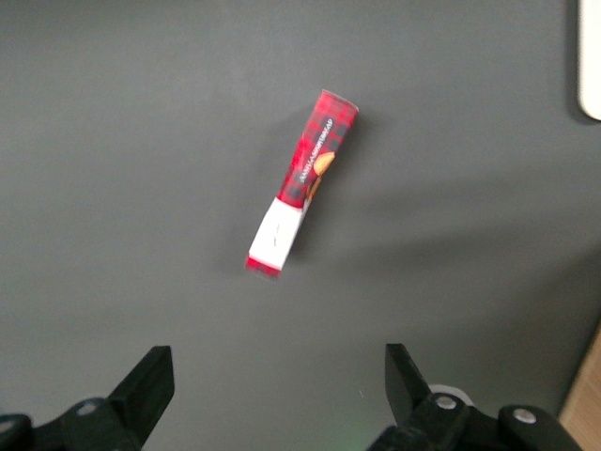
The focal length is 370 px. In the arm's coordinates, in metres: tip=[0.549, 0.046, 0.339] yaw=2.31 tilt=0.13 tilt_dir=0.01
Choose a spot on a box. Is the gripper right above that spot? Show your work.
Box: at (302, 183)
Spot straight below the gripper: (315, 202)
Gap right in the picture ≈ -0.007 m
Gap up in the picture ≈ 0.041 m
Picture right, in the arm's axes = (cos(yaw), sin(yaw)) = (cos(2.31), sin(2.31)) = (-0.674, 0.739)
Picture up, in the arm's axes = (-sin(yaw), cos(yaw)) = (-0.739, -0.674)
Move = gap right × picture right + gap up × picture up = -0.007 × (-0.674, 0.739) + 0.041 × (-0.739, -0.674) = (-0.026, -0.033) m
Target = tip + move = (0.549, 0.046) + (-0.026, -0.033) = (0.523, 0.013) m
Length of the move = √((-0.026)² + (-0.033)²) = 0.042 m
Lined up (within 0.02 m)? 0.042 ≥ 0.02, so no
